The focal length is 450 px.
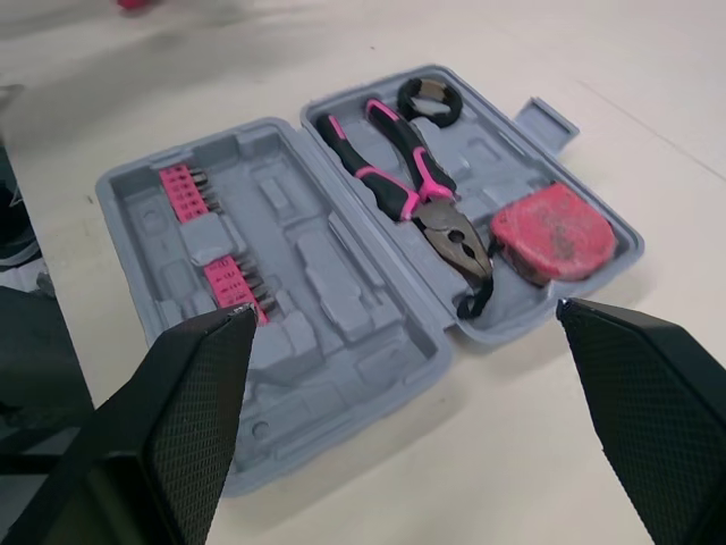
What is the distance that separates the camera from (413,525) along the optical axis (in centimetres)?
18.0

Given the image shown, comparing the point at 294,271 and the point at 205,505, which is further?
the point at 294,271

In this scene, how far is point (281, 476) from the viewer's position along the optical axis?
0.181 meters

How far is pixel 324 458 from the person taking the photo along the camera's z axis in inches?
7.53

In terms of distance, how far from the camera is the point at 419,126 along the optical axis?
29.8 cm

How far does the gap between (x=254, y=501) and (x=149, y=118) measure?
26.0 centimetres

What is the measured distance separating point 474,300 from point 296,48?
0.868 ft

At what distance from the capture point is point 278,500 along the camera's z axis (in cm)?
18.2

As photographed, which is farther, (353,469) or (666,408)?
(353,469)

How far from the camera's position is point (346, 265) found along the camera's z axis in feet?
0.781

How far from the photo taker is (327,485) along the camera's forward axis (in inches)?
7.31

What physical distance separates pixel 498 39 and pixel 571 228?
22.7 centimetres

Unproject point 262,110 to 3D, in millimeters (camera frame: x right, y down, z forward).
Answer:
(-73, -116, 317)

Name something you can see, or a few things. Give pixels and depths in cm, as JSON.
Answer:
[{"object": "pliers", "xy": [419, 206], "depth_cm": 25.9}, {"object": "tool case", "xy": [330, 274], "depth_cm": 23.3}]

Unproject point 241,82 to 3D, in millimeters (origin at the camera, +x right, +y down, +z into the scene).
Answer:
(-93, -144, 336)

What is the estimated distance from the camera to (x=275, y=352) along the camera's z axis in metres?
0.207

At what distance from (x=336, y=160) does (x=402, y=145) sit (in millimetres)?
43

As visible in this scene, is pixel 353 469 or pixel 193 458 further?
pixel 353 469
